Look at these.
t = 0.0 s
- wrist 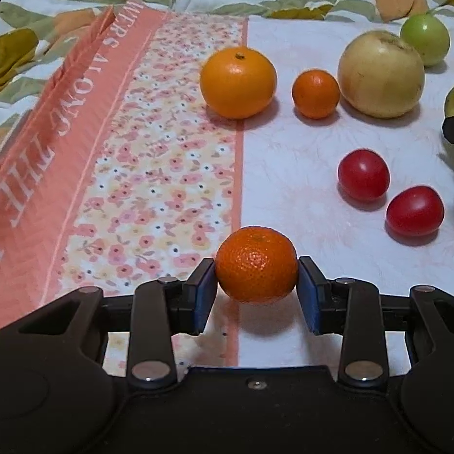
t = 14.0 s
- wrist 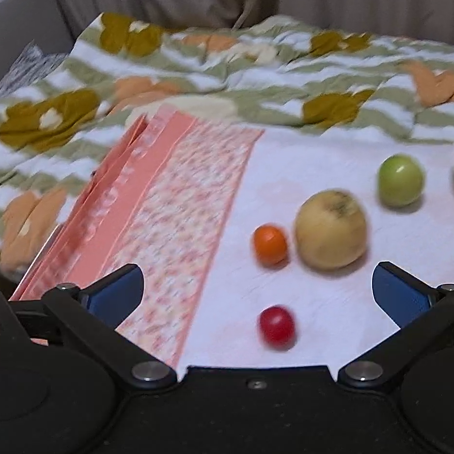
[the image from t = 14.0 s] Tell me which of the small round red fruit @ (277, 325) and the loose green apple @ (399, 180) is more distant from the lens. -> loose green apple
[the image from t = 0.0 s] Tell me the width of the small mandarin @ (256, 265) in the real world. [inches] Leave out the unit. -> 1.3
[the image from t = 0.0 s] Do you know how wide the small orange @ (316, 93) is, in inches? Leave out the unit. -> 1.4
